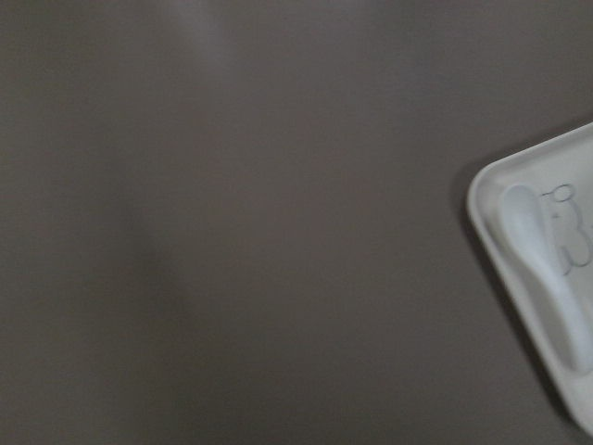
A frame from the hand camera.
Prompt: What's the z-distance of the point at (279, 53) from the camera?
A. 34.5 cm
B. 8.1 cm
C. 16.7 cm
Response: A

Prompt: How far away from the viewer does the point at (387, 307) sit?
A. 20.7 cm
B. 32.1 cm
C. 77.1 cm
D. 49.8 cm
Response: B

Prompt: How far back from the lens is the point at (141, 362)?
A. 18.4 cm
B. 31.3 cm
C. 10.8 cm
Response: B

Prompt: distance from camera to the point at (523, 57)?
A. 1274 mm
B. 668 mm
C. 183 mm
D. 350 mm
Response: D

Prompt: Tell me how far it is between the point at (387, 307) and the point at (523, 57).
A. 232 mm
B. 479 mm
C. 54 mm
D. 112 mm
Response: A

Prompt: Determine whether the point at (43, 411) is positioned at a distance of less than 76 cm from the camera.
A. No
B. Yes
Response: B

